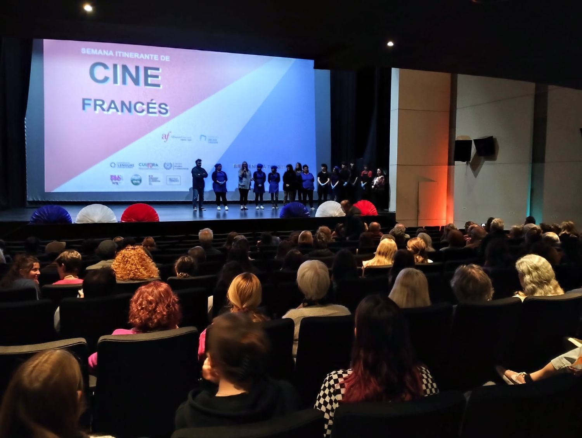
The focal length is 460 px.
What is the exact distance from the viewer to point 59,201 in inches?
458

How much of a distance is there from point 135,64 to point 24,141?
3.39 metres

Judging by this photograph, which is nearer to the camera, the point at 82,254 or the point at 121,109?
the point at 82,254

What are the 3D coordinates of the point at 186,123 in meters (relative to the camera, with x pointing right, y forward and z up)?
(-2.73, 11.96, 2.49)

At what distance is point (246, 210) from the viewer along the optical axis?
1117 cm

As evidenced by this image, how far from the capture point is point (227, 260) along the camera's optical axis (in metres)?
3.93

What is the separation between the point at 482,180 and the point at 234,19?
7.87 meters

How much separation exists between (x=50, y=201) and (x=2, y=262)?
8.10m

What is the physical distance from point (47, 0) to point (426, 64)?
5.45 metres

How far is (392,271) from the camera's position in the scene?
341cm

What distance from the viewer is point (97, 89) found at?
11.2 metres

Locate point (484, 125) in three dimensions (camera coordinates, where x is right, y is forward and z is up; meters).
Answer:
(4.65, 10.98, 2.24)

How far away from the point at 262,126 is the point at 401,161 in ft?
12.8

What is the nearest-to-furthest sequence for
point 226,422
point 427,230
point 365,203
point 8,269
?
1. point 226,422
2. point 8,269
3. point 427,230
4. point 365,203

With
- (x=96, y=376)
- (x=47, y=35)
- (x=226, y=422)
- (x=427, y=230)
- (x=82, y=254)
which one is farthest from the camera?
(x=427, y=230)

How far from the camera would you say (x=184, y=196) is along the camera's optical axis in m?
12.4

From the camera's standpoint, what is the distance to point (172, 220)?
28.1 ft

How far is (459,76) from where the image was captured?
11.8m

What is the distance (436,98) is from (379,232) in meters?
7.09

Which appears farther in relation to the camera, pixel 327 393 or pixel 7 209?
pixel 7 209

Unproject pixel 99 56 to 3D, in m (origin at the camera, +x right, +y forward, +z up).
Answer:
(-4.69, 11.16, 3.97)

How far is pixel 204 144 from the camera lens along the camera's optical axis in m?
12.1

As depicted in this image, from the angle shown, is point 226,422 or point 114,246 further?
point 114,246
